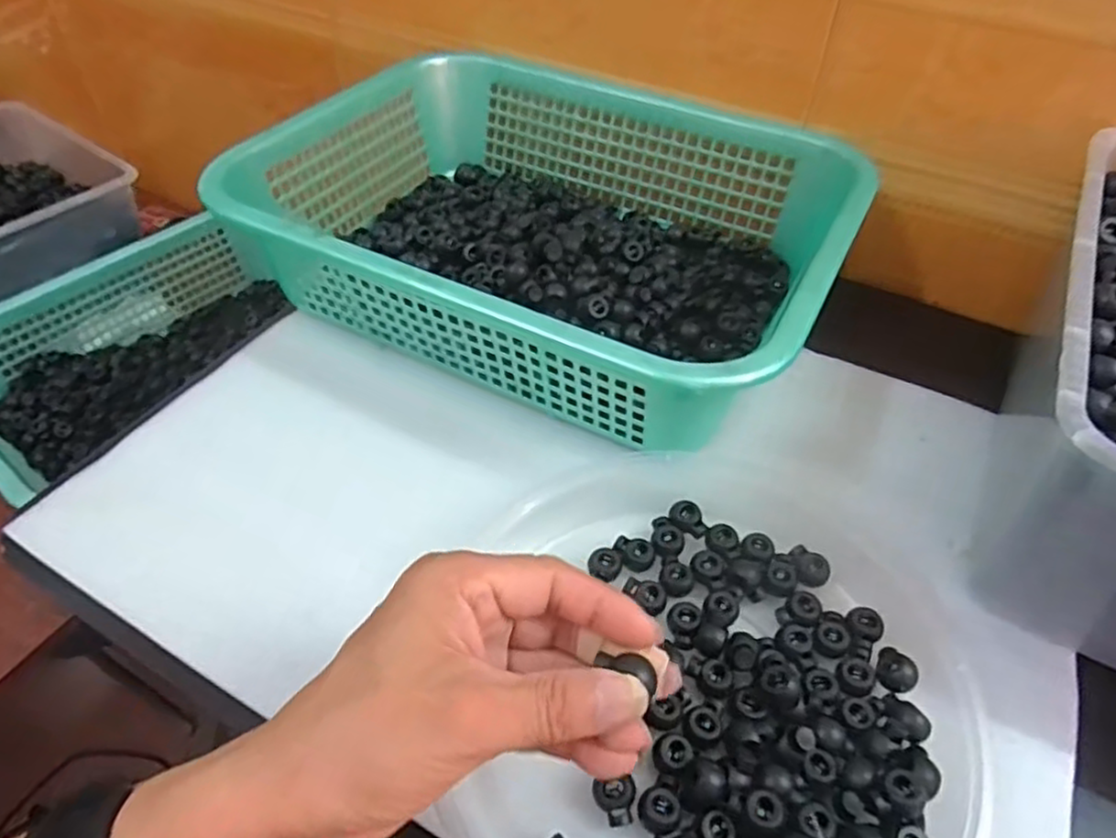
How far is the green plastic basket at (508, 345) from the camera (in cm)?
50.7
